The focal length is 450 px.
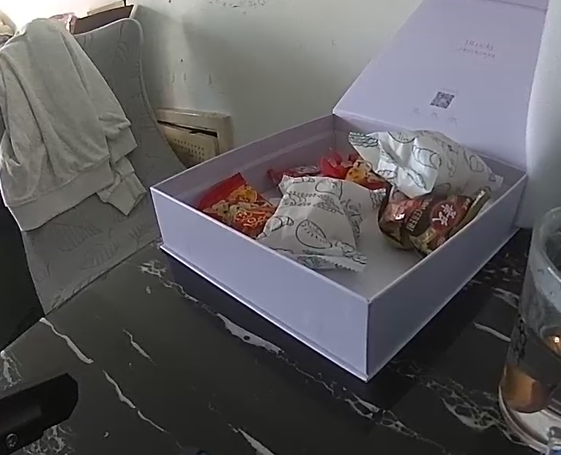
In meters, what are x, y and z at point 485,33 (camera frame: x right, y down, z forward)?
(0.208, -0.227, 0.430)

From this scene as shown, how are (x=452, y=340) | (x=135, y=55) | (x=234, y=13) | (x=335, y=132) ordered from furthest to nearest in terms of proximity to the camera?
(x=135, y=55)
(x=234, y=13)
(x=335, y=132)
(x=452, y=340)

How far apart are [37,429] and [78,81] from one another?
937 millimetres

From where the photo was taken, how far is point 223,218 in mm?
379

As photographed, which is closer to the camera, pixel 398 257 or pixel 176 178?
pixel 398 257

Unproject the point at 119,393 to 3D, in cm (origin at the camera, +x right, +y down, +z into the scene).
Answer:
(-10.6, 9.7, 25.8)

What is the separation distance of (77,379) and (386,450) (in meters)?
0.21

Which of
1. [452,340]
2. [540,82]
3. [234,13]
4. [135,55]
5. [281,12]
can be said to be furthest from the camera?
[135,55]

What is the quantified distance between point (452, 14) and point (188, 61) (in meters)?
0.72

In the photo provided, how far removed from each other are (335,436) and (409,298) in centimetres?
8.9

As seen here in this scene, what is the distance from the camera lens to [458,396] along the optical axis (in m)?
0.23

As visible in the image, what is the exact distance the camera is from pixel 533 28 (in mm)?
401

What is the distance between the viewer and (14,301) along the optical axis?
94.4cm

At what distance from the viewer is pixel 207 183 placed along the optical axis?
396 millimetres

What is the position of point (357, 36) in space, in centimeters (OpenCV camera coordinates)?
(11.3, -33.0, 71.2)

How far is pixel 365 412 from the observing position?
0.740 feet

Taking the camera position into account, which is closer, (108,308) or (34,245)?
(108,308)

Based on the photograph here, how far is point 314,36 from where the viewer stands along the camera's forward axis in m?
0.77

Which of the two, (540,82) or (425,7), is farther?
(425,7)

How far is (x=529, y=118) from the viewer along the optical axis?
0.33m

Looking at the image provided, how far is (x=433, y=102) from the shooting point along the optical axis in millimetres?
417

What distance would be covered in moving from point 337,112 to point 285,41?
0.42 m

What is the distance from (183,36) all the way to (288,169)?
2.435ft
